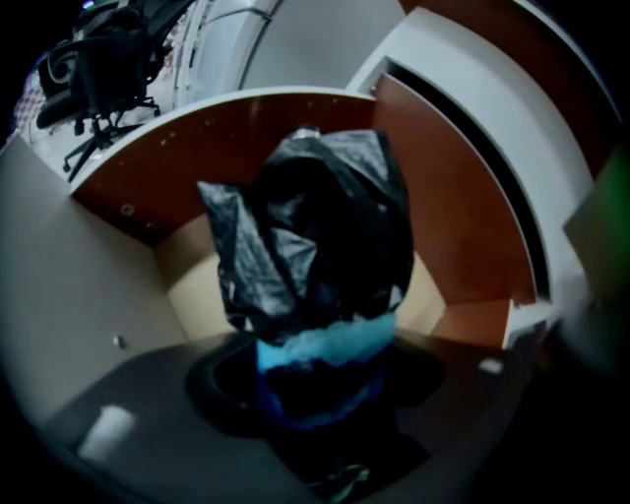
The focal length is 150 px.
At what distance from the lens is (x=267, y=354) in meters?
0.075

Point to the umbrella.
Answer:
(309, 227)

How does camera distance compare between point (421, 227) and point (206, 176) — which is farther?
point (421, 227)

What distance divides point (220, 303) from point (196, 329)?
0.032m

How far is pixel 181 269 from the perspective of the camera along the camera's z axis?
110 mm

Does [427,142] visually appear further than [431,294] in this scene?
No

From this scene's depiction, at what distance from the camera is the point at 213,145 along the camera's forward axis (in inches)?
3.10

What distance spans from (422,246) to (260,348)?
20.2cm

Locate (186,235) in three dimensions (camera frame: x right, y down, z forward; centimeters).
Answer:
(-12.7, -1.6, 11.9)

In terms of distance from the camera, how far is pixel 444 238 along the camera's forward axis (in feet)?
0.450

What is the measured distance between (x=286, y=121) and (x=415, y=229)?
0.180 metres

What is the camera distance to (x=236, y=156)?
0.100 meters

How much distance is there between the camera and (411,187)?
0.142 meters

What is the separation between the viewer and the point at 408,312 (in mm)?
151

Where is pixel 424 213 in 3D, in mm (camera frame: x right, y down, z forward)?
(125, -45, 144)

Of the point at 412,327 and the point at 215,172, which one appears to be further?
the point at 412,327

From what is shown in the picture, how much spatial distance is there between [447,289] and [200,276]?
28.7 cm

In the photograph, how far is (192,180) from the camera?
0.091 m
